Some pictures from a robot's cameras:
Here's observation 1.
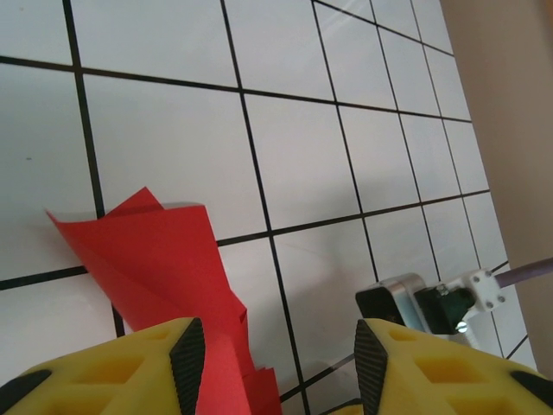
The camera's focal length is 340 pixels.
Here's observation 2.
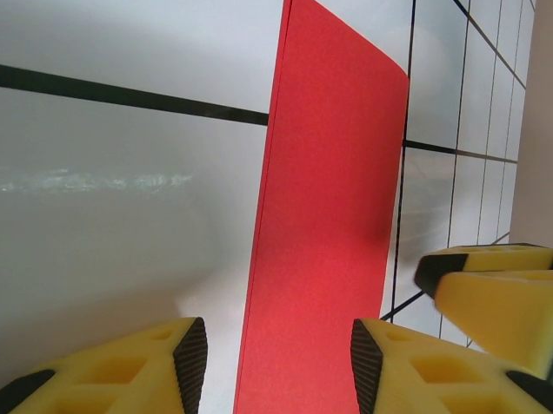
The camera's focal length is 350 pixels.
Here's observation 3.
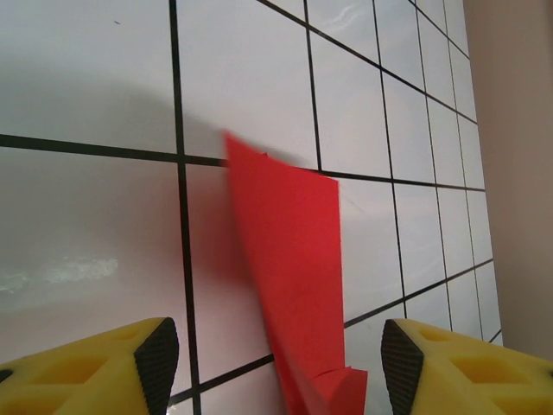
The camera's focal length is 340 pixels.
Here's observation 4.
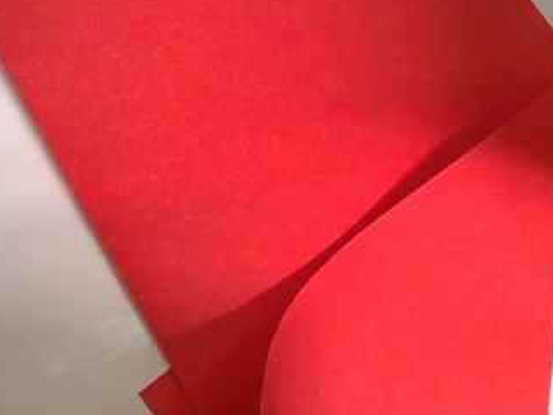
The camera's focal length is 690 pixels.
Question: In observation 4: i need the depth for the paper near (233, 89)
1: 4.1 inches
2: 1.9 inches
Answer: 1

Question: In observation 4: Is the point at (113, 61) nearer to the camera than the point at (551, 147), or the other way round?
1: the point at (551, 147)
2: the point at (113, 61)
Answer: 2

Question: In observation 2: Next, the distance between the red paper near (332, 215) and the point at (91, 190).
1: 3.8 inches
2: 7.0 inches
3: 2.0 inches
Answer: 1

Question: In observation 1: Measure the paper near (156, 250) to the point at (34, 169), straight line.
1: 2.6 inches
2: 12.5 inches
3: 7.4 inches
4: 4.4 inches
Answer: 1

